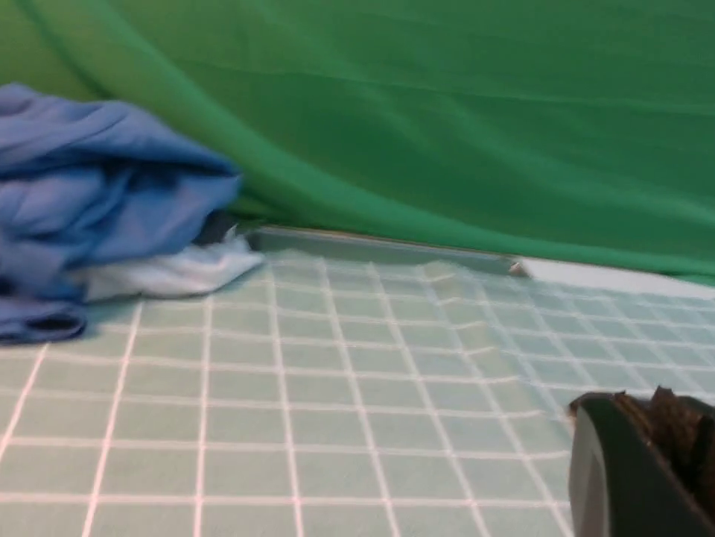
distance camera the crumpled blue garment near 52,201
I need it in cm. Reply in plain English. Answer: Looks like 46.5 centimeters.
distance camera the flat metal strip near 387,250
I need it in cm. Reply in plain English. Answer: Looks like 69.9 centimeters.
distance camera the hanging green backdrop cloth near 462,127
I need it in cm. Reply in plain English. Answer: Looks like 66.1 centimeters.
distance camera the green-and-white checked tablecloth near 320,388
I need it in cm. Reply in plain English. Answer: Looks like 47.2 centimeters.
